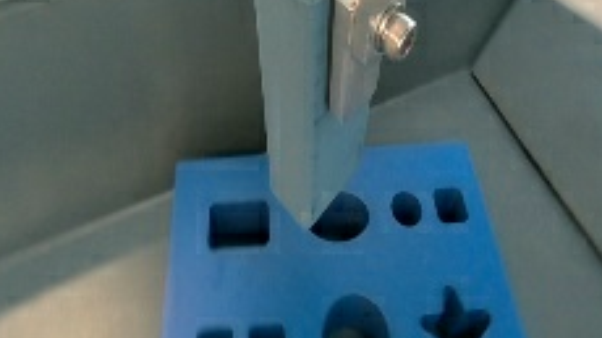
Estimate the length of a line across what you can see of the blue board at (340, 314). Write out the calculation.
Physical span ≈ 22.4 cm
Edges: (166, 314), (514, 314)
Apparent span = 514 - 166 = 348 px
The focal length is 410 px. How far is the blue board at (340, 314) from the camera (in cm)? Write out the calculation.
Depth = focal length × physical span / apparent span = 410 × 22.4 / 348 = 26.4 cm
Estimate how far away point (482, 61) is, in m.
0.417
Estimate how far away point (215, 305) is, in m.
0.264
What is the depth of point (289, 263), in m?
0.277
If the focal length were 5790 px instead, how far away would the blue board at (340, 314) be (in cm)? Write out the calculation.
Depth = focal length × physical span / apparent span = 5790 × 22.4 / 348 = 372.7 cm
